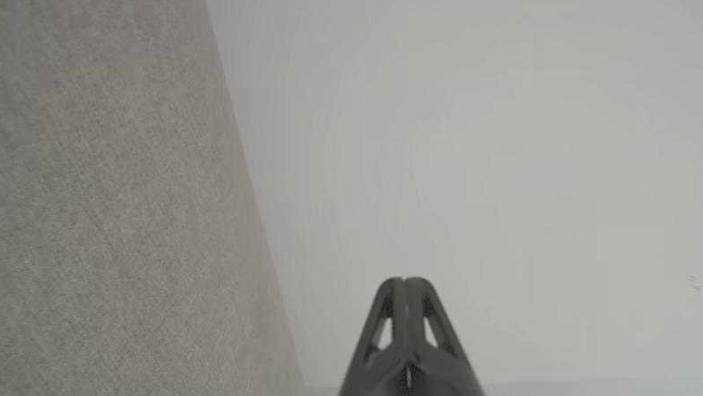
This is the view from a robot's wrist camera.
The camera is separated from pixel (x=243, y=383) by 35.5 cm.
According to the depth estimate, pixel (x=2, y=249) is 16.6 cm from the camera.
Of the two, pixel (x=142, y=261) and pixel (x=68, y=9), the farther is pixel (x=142, y=261).
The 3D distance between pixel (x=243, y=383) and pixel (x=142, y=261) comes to 16.4 cm.
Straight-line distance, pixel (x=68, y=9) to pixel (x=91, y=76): 2.9 cm.
